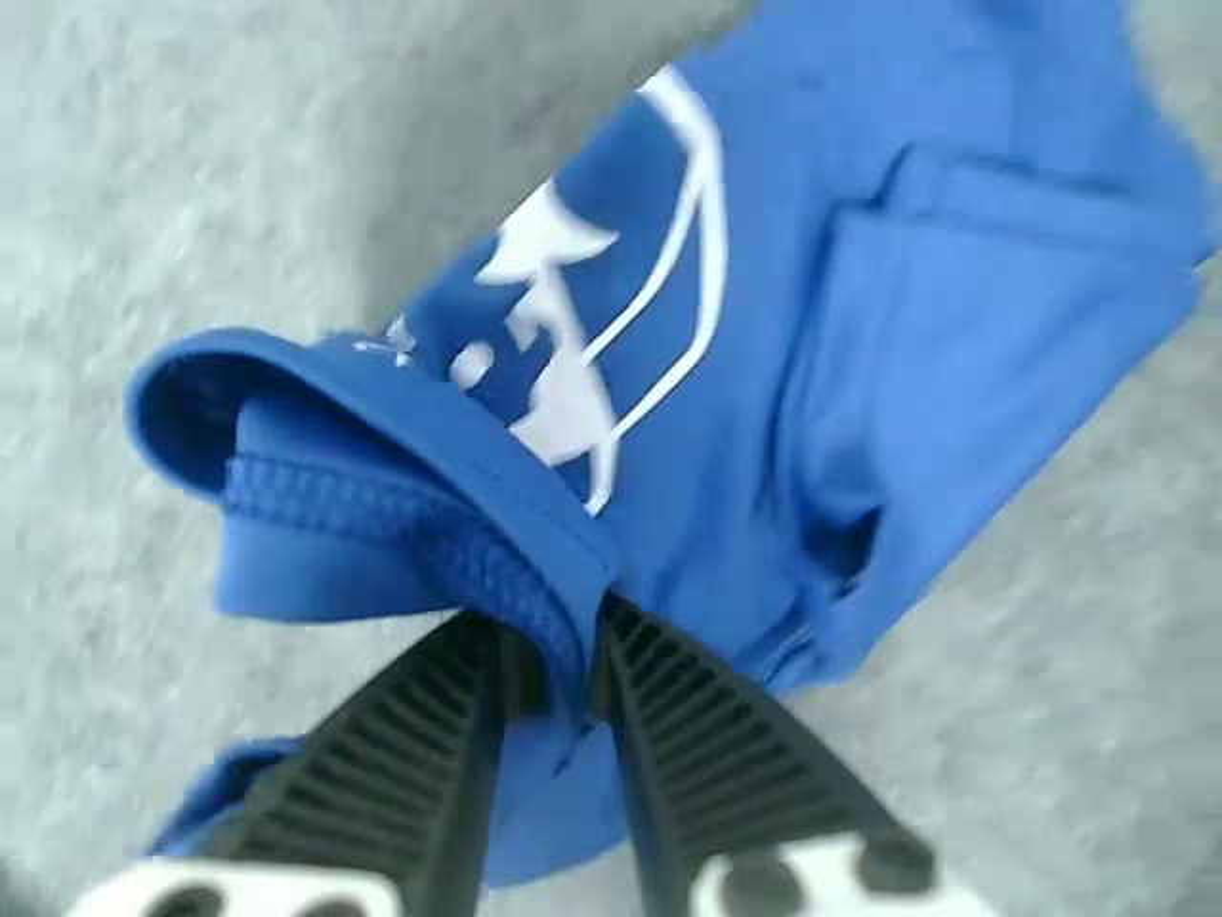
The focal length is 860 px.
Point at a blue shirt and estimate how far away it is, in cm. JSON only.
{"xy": [919, 327], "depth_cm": 21.2}
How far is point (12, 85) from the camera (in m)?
0.242
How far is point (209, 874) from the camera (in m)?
0.072
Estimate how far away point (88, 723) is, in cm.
25.2
